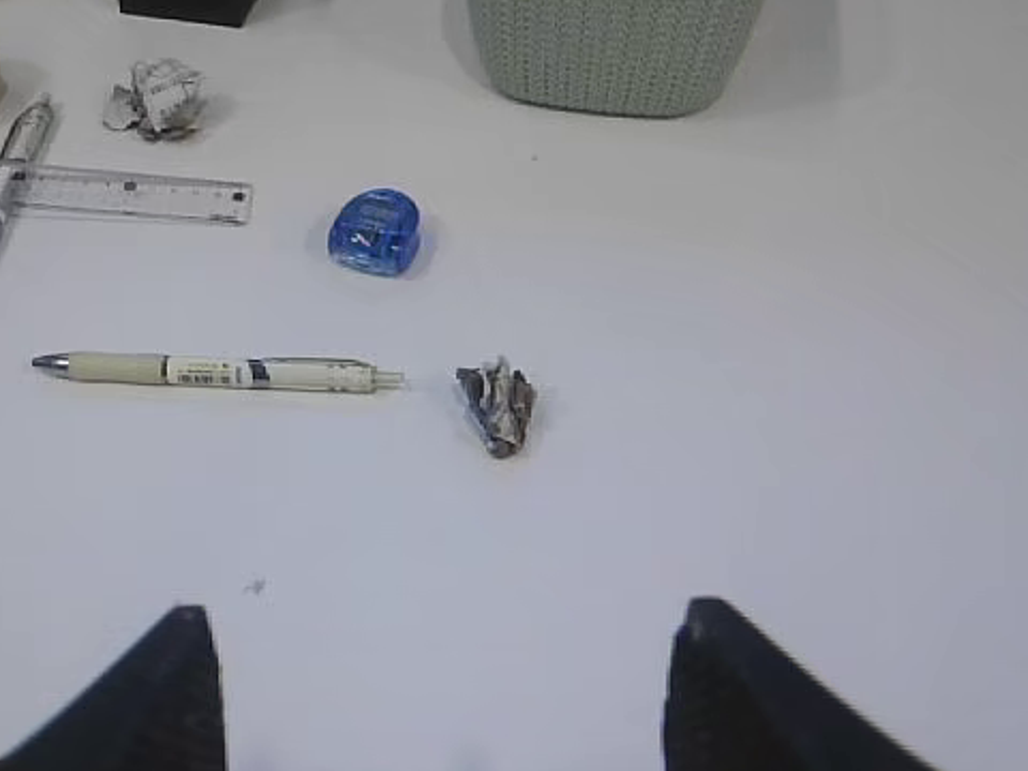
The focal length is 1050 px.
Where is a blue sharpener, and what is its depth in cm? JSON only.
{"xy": [371, 238], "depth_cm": 45.5}
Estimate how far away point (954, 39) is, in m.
0.578
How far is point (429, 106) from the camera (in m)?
0.542
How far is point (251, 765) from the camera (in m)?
0.329
